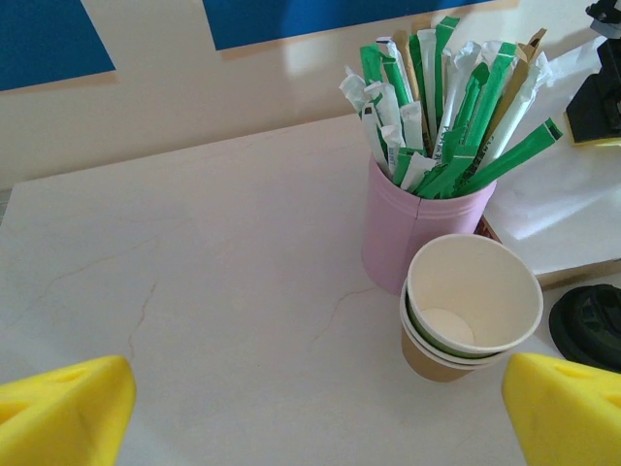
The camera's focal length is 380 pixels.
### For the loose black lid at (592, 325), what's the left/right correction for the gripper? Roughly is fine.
25 centimetres right

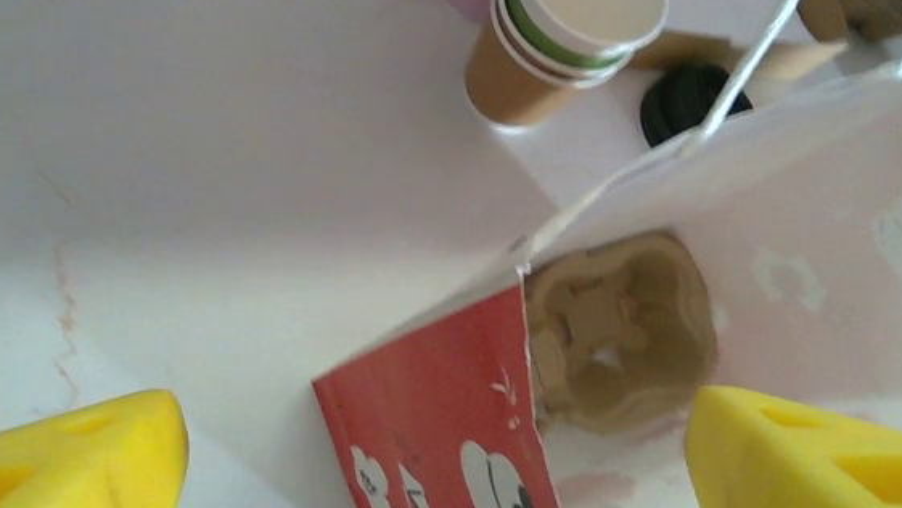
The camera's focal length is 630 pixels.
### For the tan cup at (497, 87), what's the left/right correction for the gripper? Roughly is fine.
4 centimetres right

